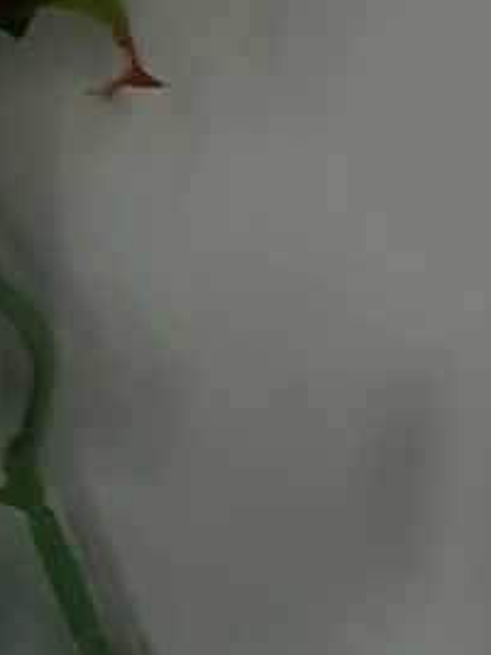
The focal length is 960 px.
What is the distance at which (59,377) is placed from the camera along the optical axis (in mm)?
182

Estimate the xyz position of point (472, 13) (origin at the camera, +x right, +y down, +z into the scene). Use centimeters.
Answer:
(3.8, -5.2, 15.3)

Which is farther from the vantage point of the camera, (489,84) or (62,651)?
(62,651)

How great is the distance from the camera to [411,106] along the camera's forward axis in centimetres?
15.9

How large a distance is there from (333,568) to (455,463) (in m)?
0.03

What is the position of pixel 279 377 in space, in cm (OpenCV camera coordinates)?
(0.6, 0.9, 17.9)

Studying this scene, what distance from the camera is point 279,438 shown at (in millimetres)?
183

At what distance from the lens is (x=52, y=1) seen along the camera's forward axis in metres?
0.15

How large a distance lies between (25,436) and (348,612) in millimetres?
71

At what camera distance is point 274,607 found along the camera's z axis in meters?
0.20

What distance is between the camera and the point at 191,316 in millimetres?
176

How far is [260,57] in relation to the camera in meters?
0.16

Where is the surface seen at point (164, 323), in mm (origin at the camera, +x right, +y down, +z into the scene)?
(-14, -1, 177)

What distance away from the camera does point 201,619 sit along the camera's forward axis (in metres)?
0.20

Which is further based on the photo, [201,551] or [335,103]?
[201,551]

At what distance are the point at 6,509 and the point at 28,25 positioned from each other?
0.09m

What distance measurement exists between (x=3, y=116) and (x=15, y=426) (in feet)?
0.19

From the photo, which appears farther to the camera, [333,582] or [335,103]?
[333,582]

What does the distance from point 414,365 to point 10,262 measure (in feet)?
0.25

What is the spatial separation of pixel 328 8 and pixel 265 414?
0.07 metres

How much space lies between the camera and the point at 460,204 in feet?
0.54
